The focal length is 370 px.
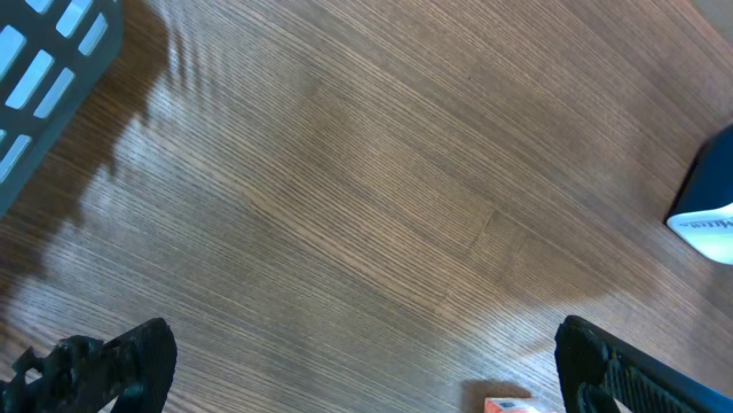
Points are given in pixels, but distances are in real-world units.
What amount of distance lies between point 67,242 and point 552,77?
1.220 feet

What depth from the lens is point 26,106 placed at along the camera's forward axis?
0.524 feet

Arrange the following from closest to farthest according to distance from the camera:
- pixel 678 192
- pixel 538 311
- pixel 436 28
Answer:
1. pixel 436 28
2. pixel 538 311
3. pixel 678 192

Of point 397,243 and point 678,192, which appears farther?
point 678,192

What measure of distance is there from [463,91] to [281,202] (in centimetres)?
16.4

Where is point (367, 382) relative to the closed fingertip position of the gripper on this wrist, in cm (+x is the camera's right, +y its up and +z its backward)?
(0.1, -9.2, -17.1)

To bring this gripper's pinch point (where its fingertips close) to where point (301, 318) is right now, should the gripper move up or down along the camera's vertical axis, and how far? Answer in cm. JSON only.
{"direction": "down", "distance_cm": 4.2}

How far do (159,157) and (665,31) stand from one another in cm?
44.6

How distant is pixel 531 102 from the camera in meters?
0.306

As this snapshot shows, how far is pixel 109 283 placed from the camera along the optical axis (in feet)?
0.739

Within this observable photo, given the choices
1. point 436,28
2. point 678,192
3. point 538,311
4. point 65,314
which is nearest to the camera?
point 65,314

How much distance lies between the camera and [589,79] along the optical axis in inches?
12.66

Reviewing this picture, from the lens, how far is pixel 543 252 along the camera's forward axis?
0.307 m

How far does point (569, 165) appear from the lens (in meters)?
0.315

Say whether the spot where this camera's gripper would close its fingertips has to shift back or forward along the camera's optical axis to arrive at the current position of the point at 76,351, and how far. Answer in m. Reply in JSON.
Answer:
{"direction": "forward", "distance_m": 0.053}

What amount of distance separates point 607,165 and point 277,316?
0.303 metres

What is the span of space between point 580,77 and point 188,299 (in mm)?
354

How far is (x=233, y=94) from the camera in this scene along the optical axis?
0.246 m

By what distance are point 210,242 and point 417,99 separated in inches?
7.03

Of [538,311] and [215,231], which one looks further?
[538,311]

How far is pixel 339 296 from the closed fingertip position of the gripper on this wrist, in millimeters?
170

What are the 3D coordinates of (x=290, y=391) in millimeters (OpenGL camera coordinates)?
(-53, -125, -252)

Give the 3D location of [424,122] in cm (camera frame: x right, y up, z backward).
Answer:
(4.3, 6.4, -28.1)

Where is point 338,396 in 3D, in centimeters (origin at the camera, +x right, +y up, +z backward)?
(-2.0, -13.3, -26.1)

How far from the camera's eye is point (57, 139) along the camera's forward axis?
219 mm

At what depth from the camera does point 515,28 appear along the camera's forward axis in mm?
303
